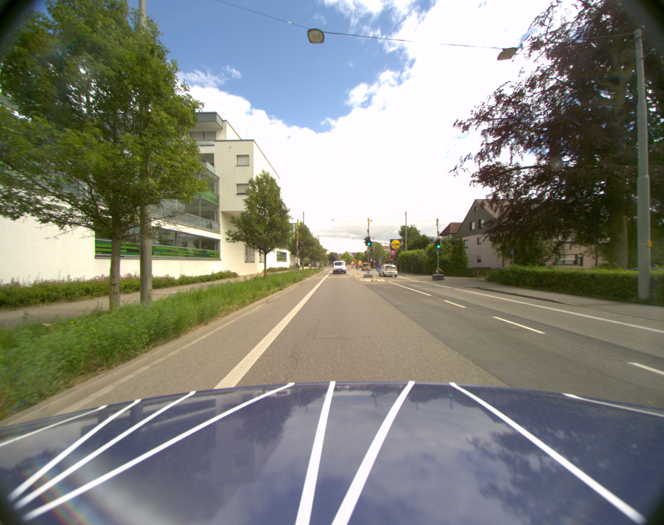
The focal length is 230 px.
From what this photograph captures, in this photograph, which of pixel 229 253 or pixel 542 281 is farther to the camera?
pixel 229 253

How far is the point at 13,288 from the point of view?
7626 millimetres

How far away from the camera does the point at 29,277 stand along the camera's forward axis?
9007 millimetres

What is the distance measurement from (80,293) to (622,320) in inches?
770

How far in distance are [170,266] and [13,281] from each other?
7926mm

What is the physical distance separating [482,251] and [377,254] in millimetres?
37986

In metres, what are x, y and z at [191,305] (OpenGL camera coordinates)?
(-4.36, -1.25, -7.16)

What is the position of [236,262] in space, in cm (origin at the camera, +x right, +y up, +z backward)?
(-1126, 26, -2717)

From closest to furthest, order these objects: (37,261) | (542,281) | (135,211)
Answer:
(135,211)
(37,261)
(542,281)

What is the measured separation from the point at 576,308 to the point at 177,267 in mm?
22639

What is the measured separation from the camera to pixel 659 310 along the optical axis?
8.22 meters

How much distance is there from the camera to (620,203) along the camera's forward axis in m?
13.1

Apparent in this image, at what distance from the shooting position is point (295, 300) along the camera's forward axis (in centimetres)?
1087

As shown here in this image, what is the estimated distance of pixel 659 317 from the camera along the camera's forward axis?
7.73 m

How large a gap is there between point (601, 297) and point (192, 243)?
31.1 metres

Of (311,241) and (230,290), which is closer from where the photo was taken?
(230,290)

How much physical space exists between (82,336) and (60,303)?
8453 millimetres

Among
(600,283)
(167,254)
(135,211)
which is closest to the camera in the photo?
(135,211)

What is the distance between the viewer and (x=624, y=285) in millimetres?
9096

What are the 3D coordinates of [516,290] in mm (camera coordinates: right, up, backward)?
(11584, -1580, -14782)

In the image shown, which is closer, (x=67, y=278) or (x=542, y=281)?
(x=67, y=278)

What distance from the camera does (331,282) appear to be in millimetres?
20127

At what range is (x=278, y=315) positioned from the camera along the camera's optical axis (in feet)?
25.5
